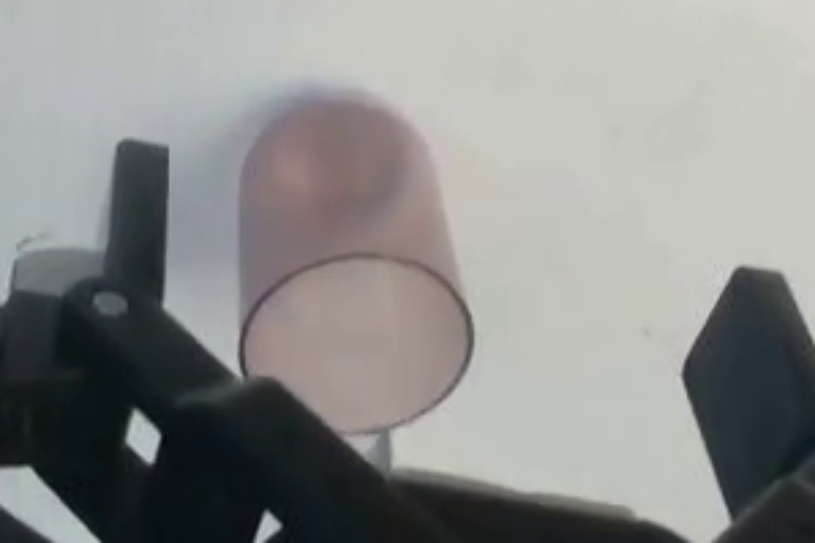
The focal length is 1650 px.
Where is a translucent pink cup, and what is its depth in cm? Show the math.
Pixel: (350, 271)
Edges: (240, 273), (455, 265)
Size in pixels = √((455 − 240)² + (273 − 265)²) = 215 px
Real size ≈ 6.2 cm
Depth = focal length × real size ÷ size in pixels = 1650 × 6.2 ÷ 215 = 47.6 cm
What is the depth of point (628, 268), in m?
0.58
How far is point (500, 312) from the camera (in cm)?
58.9
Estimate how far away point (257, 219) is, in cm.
49.7
